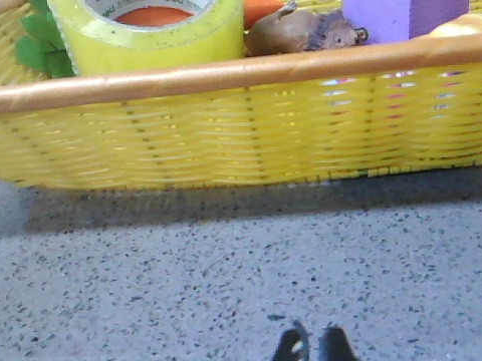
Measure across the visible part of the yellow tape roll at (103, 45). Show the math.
Real span ≈ 9.9 cm
Edge pixels: (63, 37), (242, 37)
Span in the image = 242 - 63 = 179 px
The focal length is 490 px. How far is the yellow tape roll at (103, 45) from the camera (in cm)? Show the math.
Depth = focal length × real span / span in the image = 490 × 9.9 / 179 = 27.1 cm
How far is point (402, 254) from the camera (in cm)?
20.2
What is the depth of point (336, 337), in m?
0.106
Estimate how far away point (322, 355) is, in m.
0.098
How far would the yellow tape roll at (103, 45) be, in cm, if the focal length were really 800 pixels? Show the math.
Depth = focal length × real span / span in the image = 800 × 9.9 / 179 = 44.2 cm
